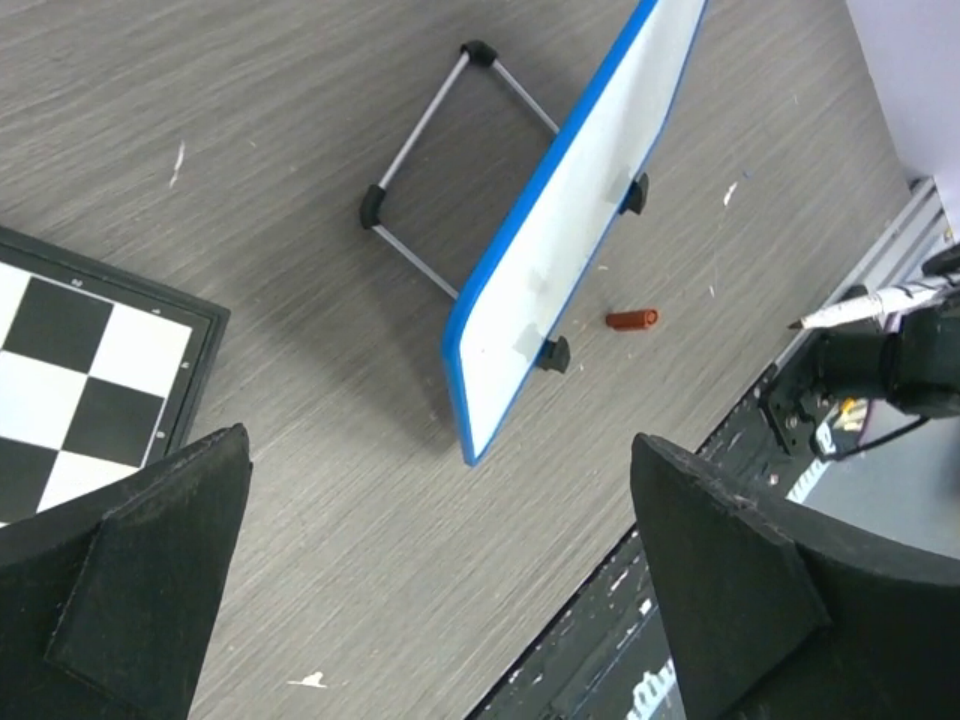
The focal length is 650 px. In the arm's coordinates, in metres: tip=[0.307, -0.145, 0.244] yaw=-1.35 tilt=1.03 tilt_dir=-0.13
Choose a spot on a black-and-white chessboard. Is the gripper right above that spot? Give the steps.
Black-and-white chessboard: at (12, 363)
Going straight down, the gripper lands at: (234, 420)
Gap right in the image ≈ -0.100 m
Gap up in the image ≈ 0.026 m
Image right, in the arm's axes = (cos(yaw), sin(yaw)) = (cos(-1.35), sin(-1.35)) = (0.219, -0.976)
Image up, in the arm's axes = (-sin(yaw), cos(yaw)) = (0.976, 0.219)
Move = gap right * image right + gap up * image up = -0.100 * (0.219, -0.976) + 0.026 * (0.976, 0.219) = (0.003, 0.103) m
Target = tip + move = (0.307, -0.145) + (0.003, 0.103) = (0.310, -0.042) m
Length of the move = sqrt(0.003^2 + 0.103^2) = 0.103 m
Lined up (within 0.02 m)? 0.103 >= 0.02, so no
